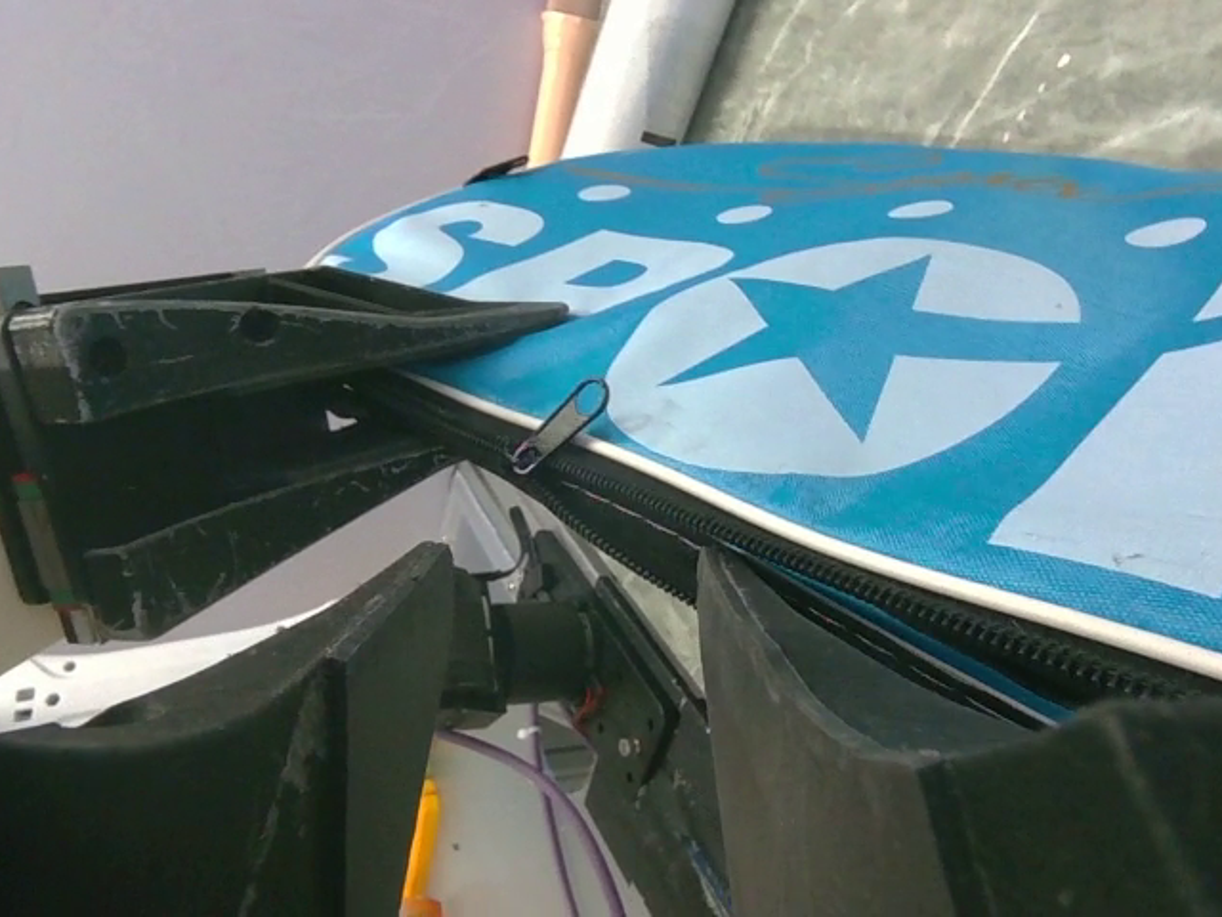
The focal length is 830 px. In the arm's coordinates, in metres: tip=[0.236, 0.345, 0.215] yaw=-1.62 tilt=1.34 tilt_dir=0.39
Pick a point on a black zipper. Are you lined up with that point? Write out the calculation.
Black zipper: at (1081, 673)
Where the gripper would land if lowered straight down: (646, 562)
Error right in the picture ≈ 0.069 m
Error up in the picture ≈ -0.019 m
Picture right, in the arm's axes = (cos(yaw), sin(yaw)) = (cos(-1.62), sin(-1.62)) = (-0.049, -0.999)
Picture up, in the arm's axes = (-sin(yaw), cos(yaw)) = (0.999, -0.049)
Move = error right * picture right + error up * picture up = 0.069 * (-0.049, -0.999) + (-0.019) * (0.999, -0.049) = (-0.022, -0.068) m
Goal = tip + move = (0.236, 0.345) + (-0.022, -0.068) = (0.214, 0.277) m
Distance to move = sqrt((-0.022)^2 + (-0.068)^2) = 0.071 m
Lined up (within 0.02 m)? 0.071 >= 0.02, so no
